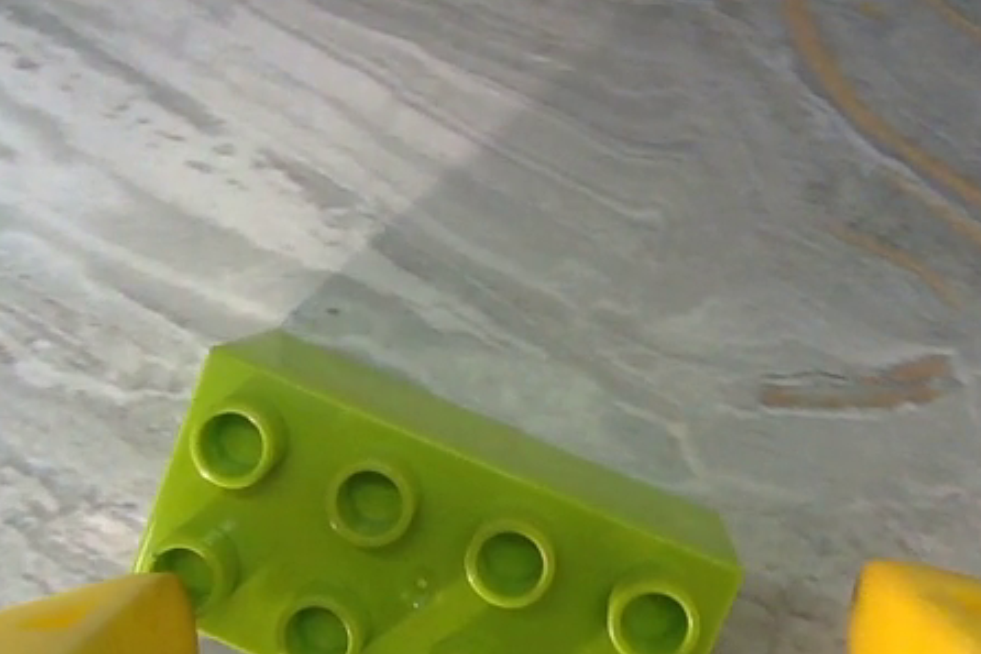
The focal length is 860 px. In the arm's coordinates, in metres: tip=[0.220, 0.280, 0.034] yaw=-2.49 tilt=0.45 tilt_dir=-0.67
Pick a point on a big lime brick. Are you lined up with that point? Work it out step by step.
Big lime brick: pixel (443, 604)
Going straight down, the gripper lands at: (520, 610)
Error right in the image: about -0.009 m
Error up in the image: about 0.000 m
Image right, in the arm's axes = (cos(yaw), sin(yaw)) = (cos(-2.49), sin(-2.49)) = (-0.795, -0.606)
Image up, in the arm's axes = (-sin(yaw), cos(yaw)) = (0.606, -0.795)
Move = error right * image right + error up * image up = -0.009 * (-0.795, -0.606) + 0.000 * (0.606, -0.795) = (0.007, 0.005) m
New position = tip + move = (0.220, 0.280) + (0.007, 0.005) = (0.227, 0.285) m
Length of the move = sqrt(0.007^2 + 0.005^2) = 0.009 m
Lined up (within 0.02 m)? 0.009 < 0.02, so yes
